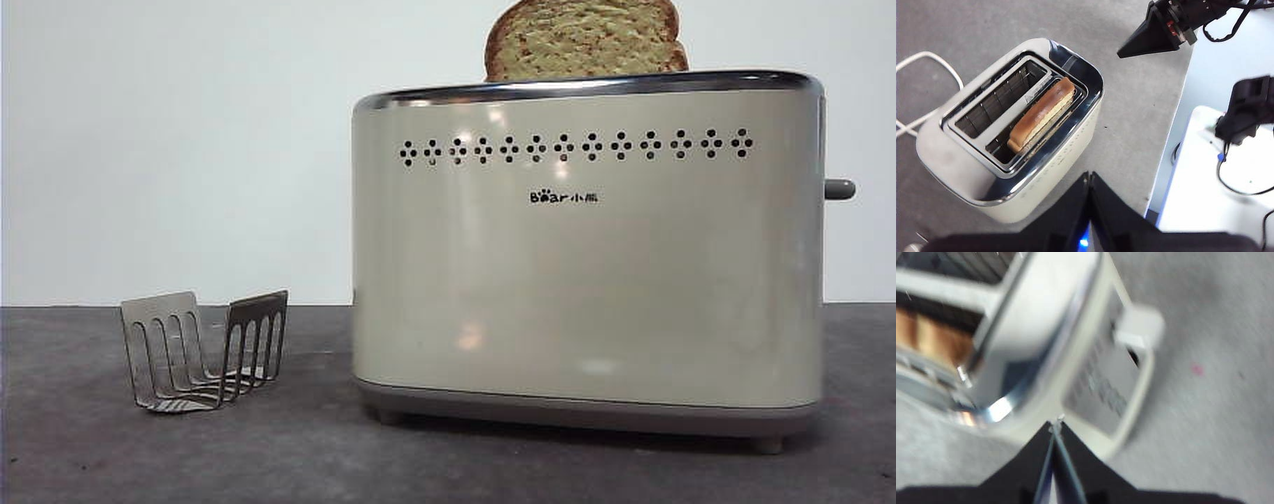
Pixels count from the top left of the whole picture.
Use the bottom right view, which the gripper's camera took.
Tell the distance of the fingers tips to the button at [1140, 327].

~9.8cm

